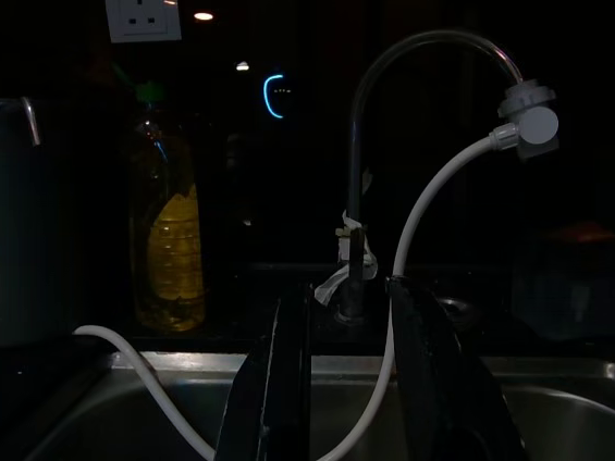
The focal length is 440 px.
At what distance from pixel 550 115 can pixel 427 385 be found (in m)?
0.330

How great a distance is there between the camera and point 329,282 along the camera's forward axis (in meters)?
0.448

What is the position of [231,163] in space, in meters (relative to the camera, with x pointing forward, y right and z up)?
(0.516, -0.090, 0.079)

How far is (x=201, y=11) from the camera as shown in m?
0.483

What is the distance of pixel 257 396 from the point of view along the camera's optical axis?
0.228 feet

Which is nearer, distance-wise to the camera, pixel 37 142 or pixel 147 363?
pixel 37 142

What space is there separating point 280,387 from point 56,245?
0.448 m

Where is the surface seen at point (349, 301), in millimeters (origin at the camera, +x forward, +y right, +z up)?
(462, 45, -75)

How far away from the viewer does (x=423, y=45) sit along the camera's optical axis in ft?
1.295

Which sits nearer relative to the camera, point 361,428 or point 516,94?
point 516,94

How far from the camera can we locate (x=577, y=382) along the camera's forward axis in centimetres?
42.1

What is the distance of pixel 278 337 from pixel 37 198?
429mm

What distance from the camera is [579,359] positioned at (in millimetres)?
436

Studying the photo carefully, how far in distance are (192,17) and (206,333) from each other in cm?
35.1

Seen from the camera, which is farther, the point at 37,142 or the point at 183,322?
the point at 183,322

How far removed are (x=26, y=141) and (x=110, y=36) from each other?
16.4 centimetres

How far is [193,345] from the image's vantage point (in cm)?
46.6

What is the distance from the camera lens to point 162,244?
48.2 cm

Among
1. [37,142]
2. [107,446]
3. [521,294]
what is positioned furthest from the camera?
[521,294]

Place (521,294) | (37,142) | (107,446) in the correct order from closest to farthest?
(37,142)
(107,446)
(521,294)

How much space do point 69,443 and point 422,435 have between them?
0.408 meters

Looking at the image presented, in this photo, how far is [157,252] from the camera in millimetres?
484

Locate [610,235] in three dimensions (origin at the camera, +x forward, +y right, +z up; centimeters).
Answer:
(44.0, 31.1, -0.5)
